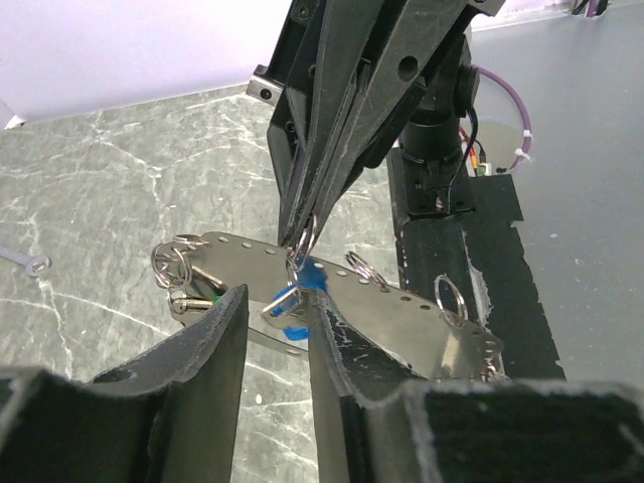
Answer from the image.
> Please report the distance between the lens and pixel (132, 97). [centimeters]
79.4 cm.
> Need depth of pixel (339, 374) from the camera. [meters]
Pixel (339, 374) sits about 0.076 m away.
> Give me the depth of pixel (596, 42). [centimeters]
Roughly 59.9 cm.
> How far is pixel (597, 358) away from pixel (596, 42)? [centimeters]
I get 45.7 cm.
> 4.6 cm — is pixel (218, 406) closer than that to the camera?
No
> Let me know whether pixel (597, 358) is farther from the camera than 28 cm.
Yes
